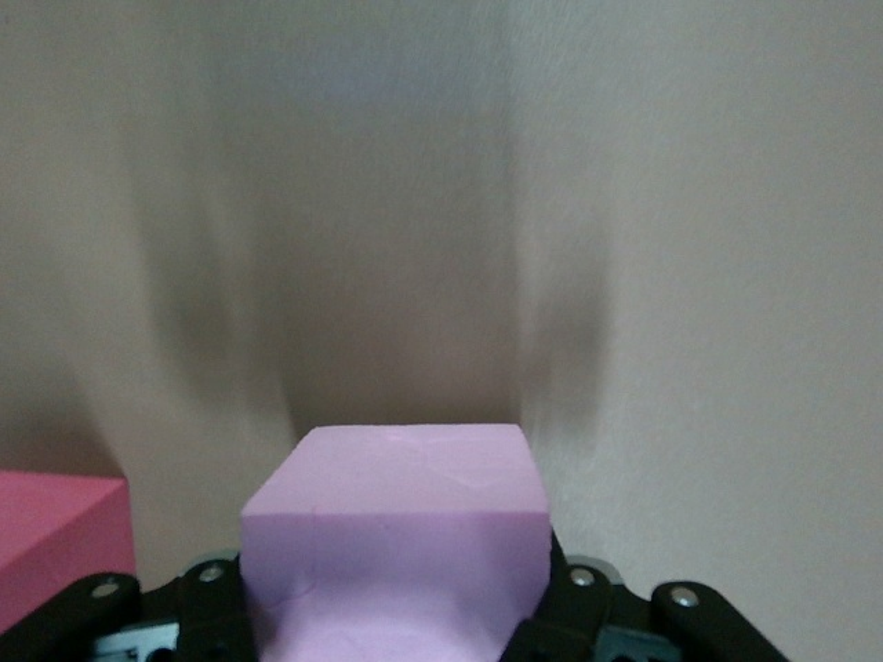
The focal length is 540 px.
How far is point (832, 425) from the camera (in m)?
0.168
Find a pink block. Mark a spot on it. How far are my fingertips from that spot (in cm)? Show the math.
Where the fingertips would meet: at (412, 539), depth ≈ 16.4 cm
Pink block: at (396, 541), depth ≈ 10.4 cm
Ahead = object depth - fingertip depth = 10.4 - 16.4 = -6.0 cm
Right of the fingertips ≈ 0.1 cm
Down from the fingertips ≈ -2.2 cm
Straight-line distance = √(ahead² + right² + down²) = √((-6.0)² + 0.1² + (-2.2)²) = 6.4 cm
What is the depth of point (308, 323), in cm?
17.2
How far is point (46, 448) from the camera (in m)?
0.188
